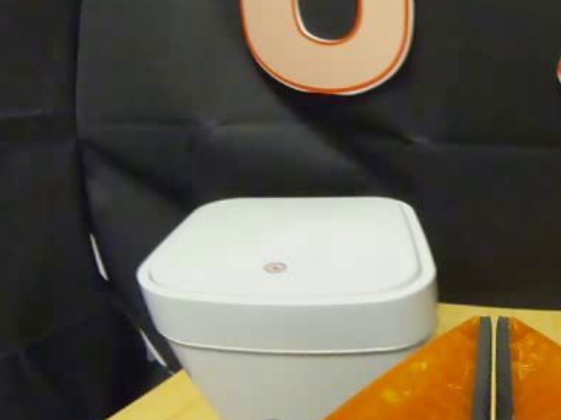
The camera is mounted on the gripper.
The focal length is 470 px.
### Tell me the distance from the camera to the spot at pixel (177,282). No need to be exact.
36 centimeters

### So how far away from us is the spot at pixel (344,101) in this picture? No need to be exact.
62 centimeters

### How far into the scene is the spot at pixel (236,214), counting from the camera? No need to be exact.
50 centimeters

